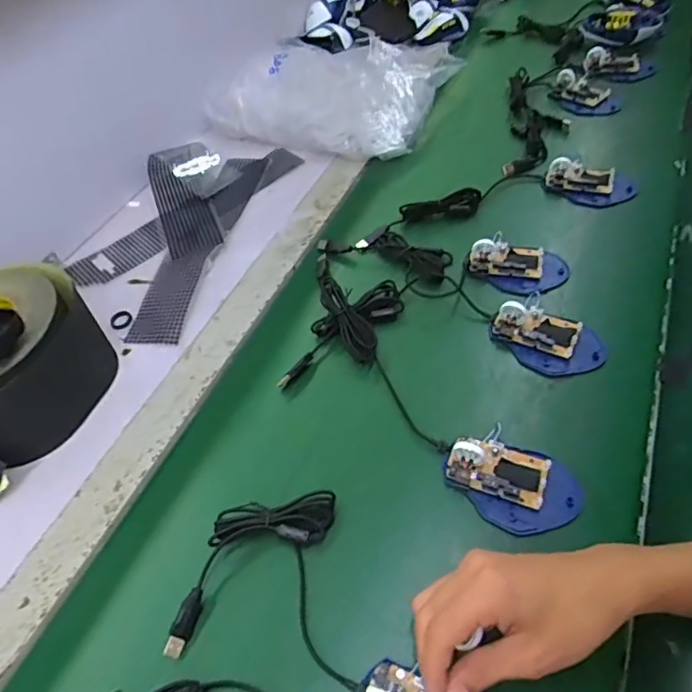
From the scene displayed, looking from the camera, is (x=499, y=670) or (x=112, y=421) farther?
(x=112, y=421)

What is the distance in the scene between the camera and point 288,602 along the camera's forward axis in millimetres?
408

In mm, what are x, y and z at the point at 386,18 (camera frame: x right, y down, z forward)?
(78, -638, 1053)

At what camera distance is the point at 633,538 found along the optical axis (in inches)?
16.81

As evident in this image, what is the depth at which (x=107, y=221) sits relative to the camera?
76.3 cm

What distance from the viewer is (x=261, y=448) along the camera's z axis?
1.652ft

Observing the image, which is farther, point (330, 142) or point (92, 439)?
point (330, 142)

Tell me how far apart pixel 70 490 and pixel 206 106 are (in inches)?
25.14

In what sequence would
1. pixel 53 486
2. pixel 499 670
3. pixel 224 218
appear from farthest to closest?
pixel 224 218
pixel 53 486
pixel 499 670

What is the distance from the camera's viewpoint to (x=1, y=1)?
22.54 inches

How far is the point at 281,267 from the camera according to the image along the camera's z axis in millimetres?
662

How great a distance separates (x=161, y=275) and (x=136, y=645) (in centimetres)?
41.3

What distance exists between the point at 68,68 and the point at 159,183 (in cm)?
17.1

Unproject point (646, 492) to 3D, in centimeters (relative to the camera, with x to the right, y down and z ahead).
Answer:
(24.5, 11.9, 43.9)

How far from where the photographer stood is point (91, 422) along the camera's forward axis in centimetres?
54.3

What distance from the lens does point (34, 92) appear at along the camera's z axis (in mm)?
644

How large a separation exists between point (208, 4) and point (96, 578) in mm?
1141

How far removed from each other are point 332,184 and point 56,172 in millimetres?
356

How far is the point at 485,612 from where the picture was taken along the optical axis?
12.25 inches

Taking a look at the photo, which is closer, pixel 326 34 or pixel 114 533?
pixel 114 533

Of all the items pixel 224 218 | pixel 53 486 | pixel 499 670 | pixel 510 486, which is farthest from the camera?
pixel 224 218

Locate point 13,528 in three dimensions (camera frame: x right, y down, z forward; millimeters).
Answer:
(-295, 162, 481)

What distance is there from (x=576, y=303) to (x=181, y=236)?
489 mm
